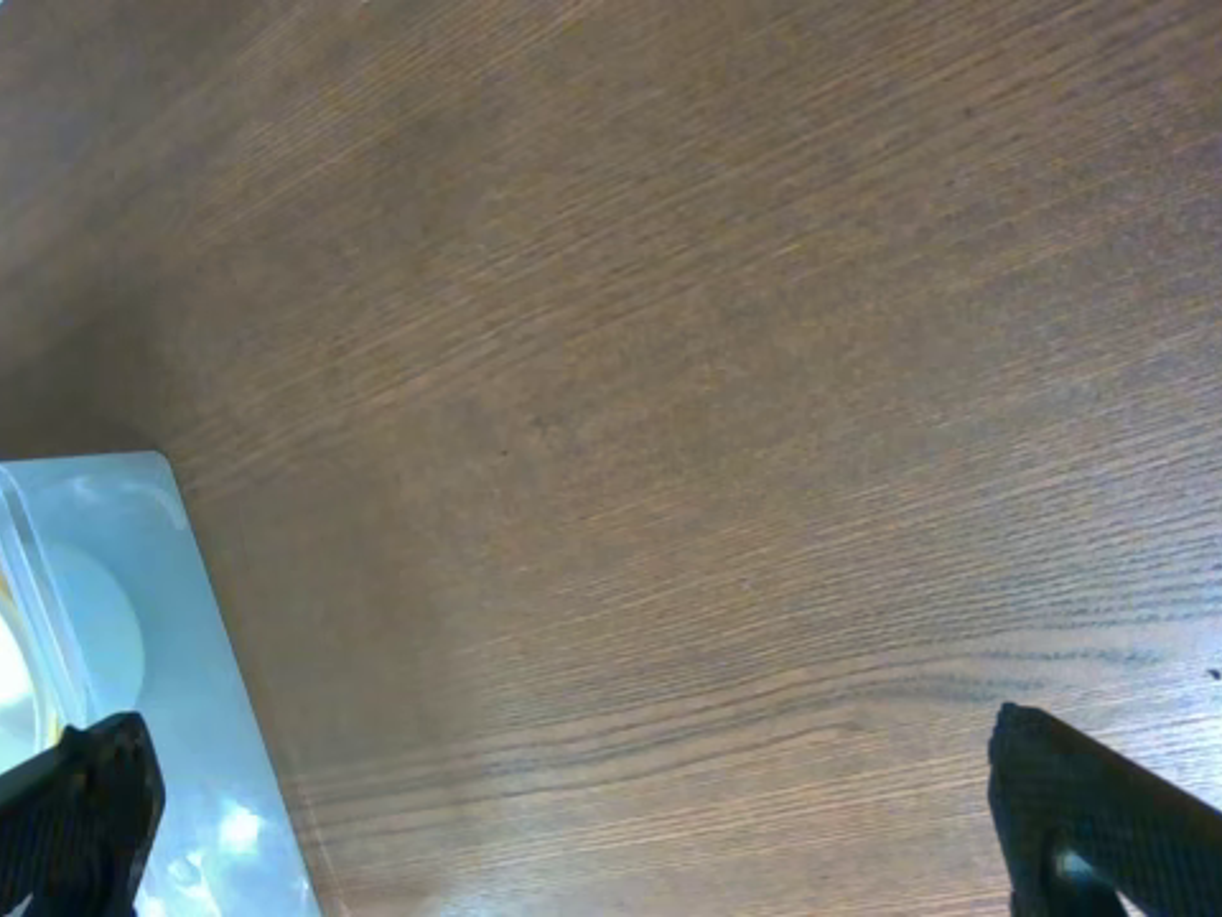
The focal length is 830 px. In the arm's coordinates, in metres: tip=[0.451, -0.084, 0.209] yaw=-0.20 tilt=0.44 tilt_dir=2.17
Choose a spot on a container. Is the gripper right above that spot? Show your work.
Container: at (72, 520)
Where the gripper would land: (749, 481)
Gap right in the picture ~ -0.256 m
Gap up in the picture ~ -0.022 m
Picture right, in the arm's axes = (cos(yaw), sin(yaw)) = (cos(-0.20), sin(-0.20)) = (0.980, -0.199)
Picture up, in the arm's axes = (-sin(yaw), cos(yaw)) = (0.199, 0.980)
Move = gap right * picture right + gap up * picture up = -0.256 * (0.980, -0.199) + (-0.022) * (0.199, 0.980) = (-0.255, 0.029) m
Target = tip + move = (0.451, -0.084) + (-0.255, 0.029) = (0.196, -0.055) m
Distance to move = sqrt((-0.255)**2 + 0.029**2) = 0.257 m
Lined up (within 0.02 m)? 0.257 >= 0.02, so no
